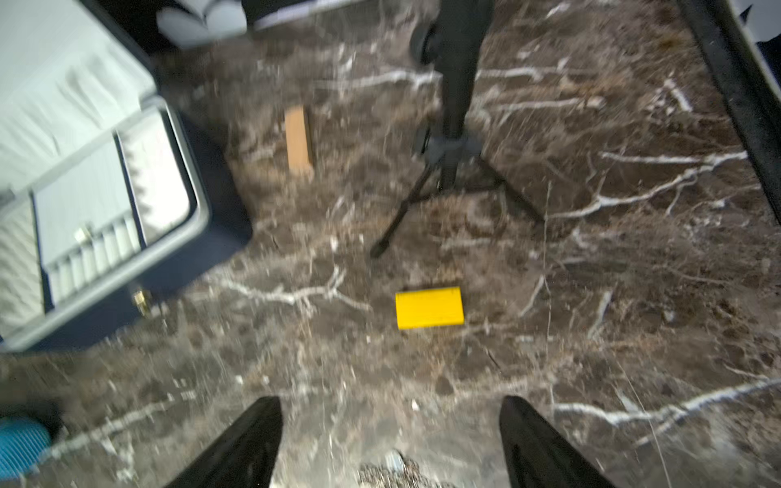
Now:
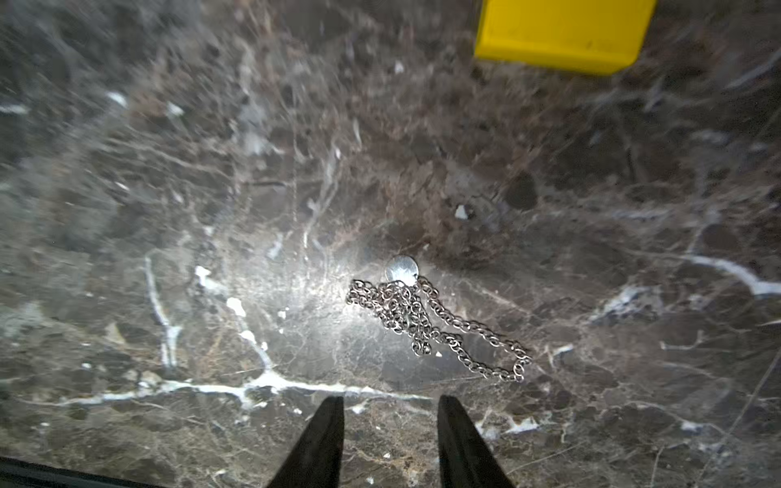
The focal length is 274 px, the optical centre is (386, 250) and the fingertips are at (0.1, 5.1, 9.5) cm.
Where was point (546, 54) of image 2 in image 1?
[430, 321]
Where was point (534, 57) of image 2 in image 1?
[424, 325]
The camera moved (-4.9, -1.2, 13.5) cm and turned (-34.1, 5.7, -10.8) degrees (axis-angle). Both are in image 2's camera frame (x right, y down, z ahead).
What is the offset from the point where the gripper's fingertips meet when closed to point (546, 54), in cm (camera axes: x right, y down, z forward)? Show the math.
Same point in image 1: (430, 321)
Lens distortion: small
Without the rotation = (430, 321) rotated by (34.1, -5.7, 10.8) degrees = (404, 158)
Disparity in x = 404 - 546 = -142 px
Pixels from centre = 404 - 386 = 18 px
Depth = (focal length * move right - pixels from centre * move ahead) / disparity = (274 * (-4.9) - 18 * 13.5) / (-142) = (-1342.6 - 243) / (-142) = -1585.6 / (-142) = 11.2 cm
Right of the camera ≈ 6.6 cm
Down from the camera ≈ -7.6 cm
Offset = (right, down, depth) - fingertips = (6.6, -7.6, 11.2) - (0.1, 5.1, 9.5) = (6.5, -12.7, 1.7) cm
If I closed now, would that point be between the fingertips? no
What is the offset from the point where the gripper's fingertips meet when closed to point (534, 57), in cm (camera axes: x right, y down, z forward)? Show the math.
Same point in image 1: (424, 325)
Lens distortion: small
Without the rotation = (424, 325) rotated by (34.1, -5.7, 10.8) degrees = (397, 161)
Disparity in x = 397 - 534 = -137 px
Pixels from centre = 397 - 386 = 11 px
Depth = (focal length * move right - pixels from centre * move ahead) / disparity = (274 * (-4.9) - 11 * 13.5) / (-137) = (-1342.6 - 148.5) / (-137) = -1491.1 / (-137) = 10.9 cm
Right of the camera ≈ 5.9 cm
Down from the camera ≈ -7.2 cm
Offset = (right, down, depth) - fingertips = (5.9, -7.2, 10.9) - (0.1, 5.1, 9.5) = (5.8, -12.3, 1.4) cm
If I closed now, would that point be between the fingertips? no
